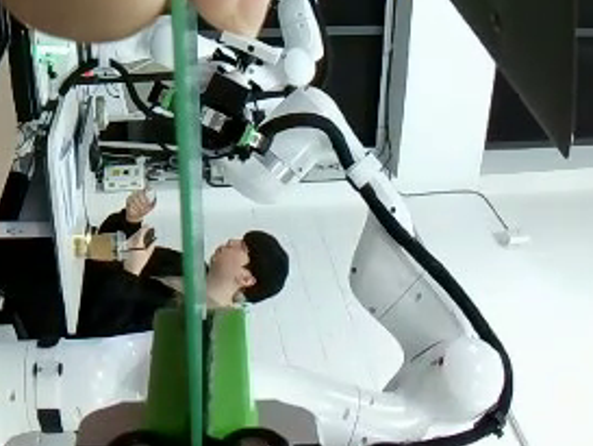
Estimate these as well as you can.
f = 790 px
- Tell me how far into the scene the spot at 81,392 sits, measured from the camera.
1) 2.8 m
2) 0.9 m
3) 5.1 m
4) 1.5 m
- 2)
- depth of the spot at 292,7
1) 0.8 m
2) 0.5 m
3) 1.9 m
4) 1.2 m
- 3)
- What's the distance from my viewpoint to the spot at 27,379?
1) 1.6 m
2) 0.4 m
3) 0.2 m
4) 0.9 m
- 4)
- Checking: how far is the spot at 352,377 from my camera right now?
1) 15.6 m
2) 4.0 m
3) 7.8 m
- 2)
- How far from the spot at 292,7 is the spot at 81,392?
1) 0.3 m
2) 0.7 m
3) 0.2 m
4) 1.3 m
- 4)
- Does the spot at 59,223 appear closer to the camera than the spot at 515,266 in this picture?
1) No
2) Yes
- 2)
